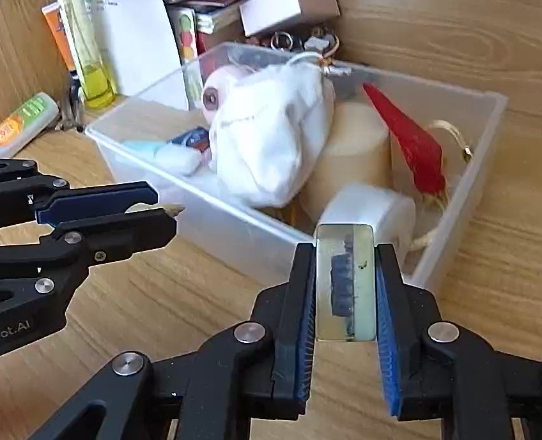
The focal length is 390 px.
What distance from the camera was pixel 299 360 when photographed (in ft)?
0.26

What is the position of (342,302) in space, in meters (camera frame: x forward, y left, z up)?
(0.108, -0.019, -0.023)

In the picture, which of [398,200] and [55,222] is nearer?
[55,222]

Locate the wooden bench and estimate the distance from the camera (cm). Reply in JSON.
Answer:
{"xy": [539, 311], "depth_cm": 19.2}

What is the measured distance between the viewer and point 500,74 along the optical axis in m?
0.31

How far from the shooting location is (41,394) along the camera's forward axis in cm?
20.9

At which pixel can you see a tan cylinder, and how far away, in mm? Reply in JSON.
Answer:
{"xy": [350, 151], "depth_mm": 215}

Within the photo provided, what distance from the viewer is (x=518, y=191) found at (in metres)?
0.26

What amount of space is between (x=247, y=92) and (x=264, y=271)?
102mm

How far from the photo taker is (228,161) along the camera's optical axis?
0.22 m

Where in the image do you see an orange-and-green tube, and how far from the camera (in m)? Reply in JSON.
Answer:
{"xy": [21, 126], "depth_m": 0.415}

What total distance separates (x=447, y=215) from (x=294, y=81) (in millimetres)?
109

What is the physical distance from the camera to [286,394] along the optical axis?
0.07m

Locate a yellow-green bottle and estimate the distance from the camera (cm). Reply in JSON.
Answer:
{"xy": [82, 36], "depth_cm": 39.8}

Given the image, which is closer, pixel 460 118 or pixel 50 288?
pixel 50 288

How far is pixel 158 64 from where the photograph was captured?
39.7 cm

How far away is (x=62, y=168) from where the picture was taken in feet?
1.24

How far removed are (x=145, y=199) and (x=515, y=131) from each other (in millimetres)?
317

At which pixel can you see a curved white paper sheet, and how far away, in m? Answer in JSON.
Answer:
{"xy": [133, 36], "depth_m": 0.391}

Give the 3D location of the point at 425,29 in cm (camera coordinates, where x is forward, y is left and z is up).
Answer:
(32.6, -14.6, 18.3)

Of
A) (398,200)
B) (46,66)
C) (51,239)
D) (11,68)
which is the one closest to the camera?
(51,239)

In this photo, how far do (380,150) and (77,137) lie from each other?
35.7cm
